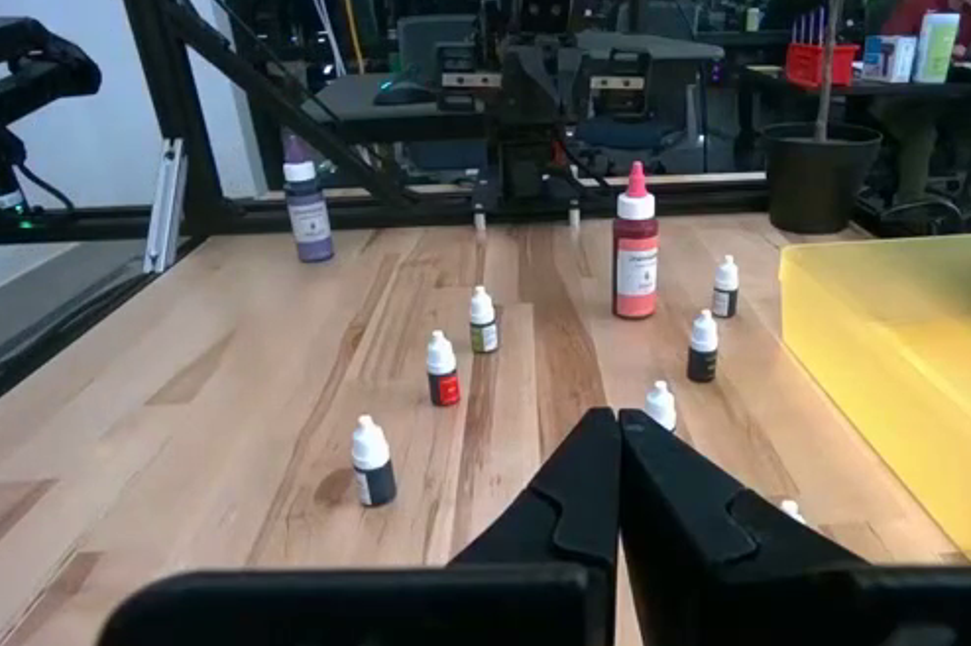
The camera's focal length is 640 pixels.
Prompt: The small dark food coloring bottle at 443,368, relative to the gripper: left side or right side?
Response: Left

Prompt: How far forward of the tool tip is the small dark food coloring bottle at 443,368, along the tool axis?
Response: Approximately 0.268 m

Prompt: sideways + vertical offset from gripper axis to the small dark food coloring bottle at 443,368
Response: Left 0.080 m / down 0.110 m

